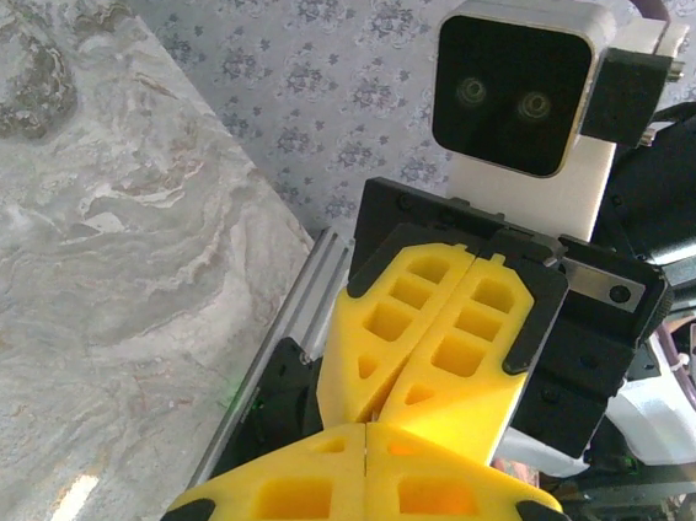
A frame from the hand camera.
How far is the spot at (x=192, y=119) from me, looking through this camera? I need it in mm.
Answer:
561 millimetres
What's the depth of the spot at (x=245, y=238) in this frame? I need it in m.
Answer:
0.571 metres
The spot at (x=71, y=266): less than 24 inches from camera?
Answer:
Yes
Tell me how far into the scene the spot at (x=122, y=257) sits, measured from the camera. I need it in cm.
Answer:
43.3 centimetres
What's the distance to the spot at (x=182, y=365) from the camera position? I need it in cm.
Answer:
44.8 centimetres
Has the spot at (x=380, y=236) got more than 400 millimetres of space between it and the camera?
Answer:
No
